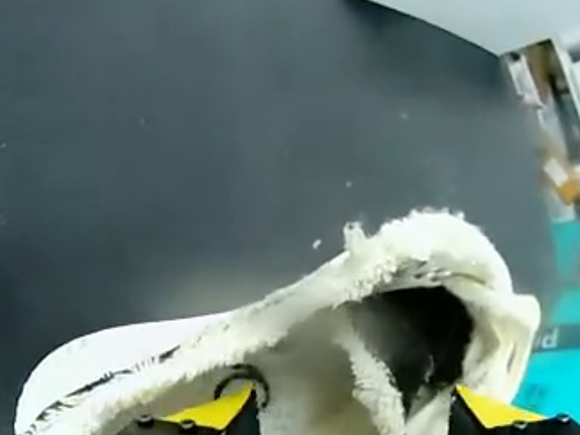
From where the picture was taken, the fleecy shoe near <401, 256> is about 8 centimeters away.
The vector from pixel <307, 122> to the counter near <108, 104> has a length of 10 centimeters.
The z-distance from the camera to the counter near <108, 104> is 14 centimeters.
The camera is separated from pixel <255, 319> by 8 centimeters.
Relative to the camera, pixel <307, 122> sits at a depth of 20 centimeters.
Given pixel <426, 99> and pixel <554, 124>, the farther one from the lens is pixel <554, 124>.
